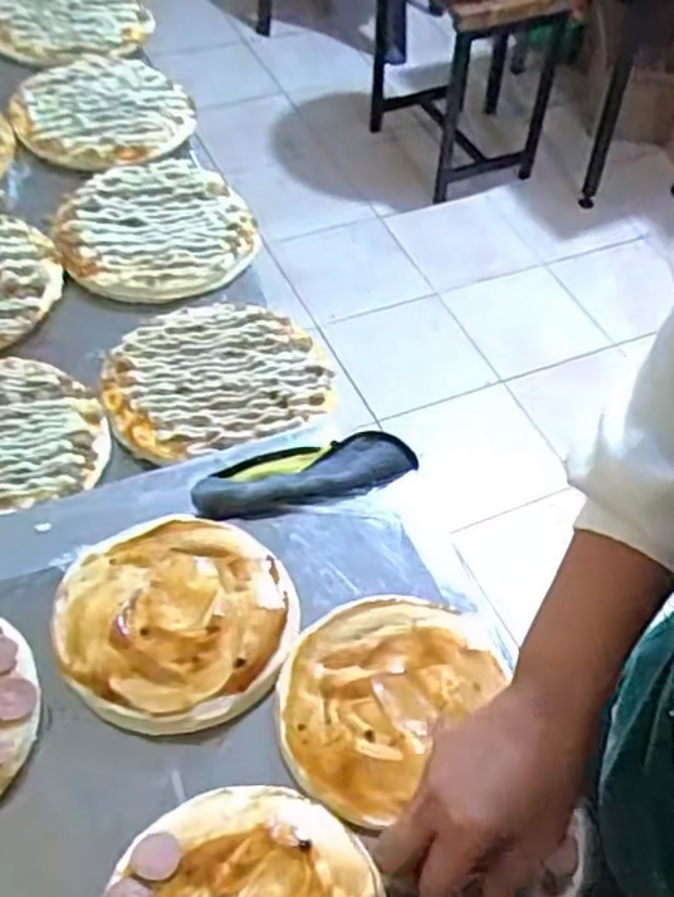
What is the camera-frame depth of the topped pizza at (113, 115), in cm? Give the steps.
Opposite edges: (14, 132), (187, 94)
Actual span across the view ≈ 20.6 cm
Span in the image = sqrt((187 - 14)^2 + (132 - 94)^2) = 177 px
Focal length ≈ 830 px
Distance from the camera = focal length * actual span / span in the image = 830 * 20.6 / 177 = 96.6 cm
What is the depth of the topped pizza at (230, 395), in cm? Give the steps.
Opposite edges: (106, 416), (321, 349)
Actual span across the view ≈ 20.4 cm
Span in the image = sqrt((321 - 106)^2 + (416 - 349)^2) = 225 px
Distance from the camera = focal length * actual span / span in the image = 830 * 20.4 / 225 = 75.3 cm
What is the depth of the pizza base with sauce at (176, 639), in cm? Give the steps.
Opposite edges: (51, 625), (301, 625)
Actual span across the view ≈ 16.0 cm
Span in the image = 301 - 51 = 250 px
Distance from the camera = focal length * actual span / span in the image = 830 * 16.0 / 250 = 53.1 cm
